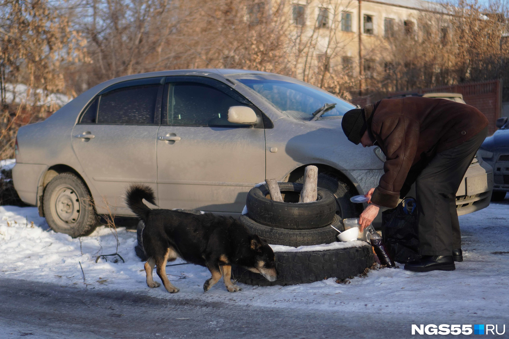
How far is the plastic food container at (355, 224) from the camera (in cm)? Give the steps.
Endpoints: (344, 230), (365, 230)
Real size: about 18.1 cm
Size in pixels = 365 - 344 = 21 px
Focal length: about 450 px
Distance from the camera = focal length * real size / size in pixels = 450 * 18.1 / 21 = 387.9 cm
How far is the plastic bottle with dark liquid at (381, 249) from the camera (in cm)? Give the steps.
Endpoints: (368, 226), (390, 267)
Real size: about 40.5 cm
Size in pixels = sqrt((390 - 368)^2 + (267 - 226)^2) = 47 px
Distance from the camera = focal length * real size / size in pixels = 450 * 40.5 / 47 = 387.8 cm
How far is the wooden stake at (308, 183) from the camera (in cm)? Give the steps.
Endpoints: (313, 165), (307, 202)
Real size: about 33.8 cm
Size in pixels = sqrt((313 - 307)^2 + (202 - 165)^2) = 37 px
Distance from the camera = focal length * real size / size in pixels = 450 * 33.8 / 37 = 411.1 cm
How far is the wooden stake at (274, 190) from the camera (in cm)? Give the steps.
Endpoints: (270, 179), (277, 201)
Real size: about 21.2 cm
Size in pixels = sqrt((277 - 270)^2 + (201 - 179)^2) = 23 px
Distance from the camera = focal length * real size / size in pixels = 450 * 21.2 / 23 = 414.8 cm
